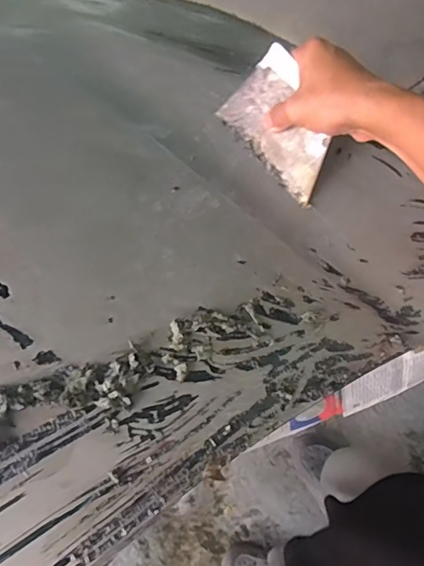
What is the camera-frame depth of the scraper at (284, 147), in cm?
48.8
